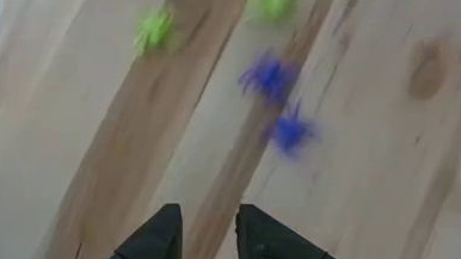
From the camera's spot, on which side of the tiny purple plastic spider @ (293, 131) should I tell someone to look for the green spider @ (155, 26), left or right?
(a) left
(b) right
(a) left
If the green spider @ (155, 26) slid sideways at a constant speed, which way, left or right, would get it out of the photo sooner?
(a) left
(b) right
(a) left
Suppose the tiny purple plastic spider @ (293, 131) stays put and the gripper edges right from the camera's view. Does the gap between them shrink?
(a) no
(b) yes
(b) yes
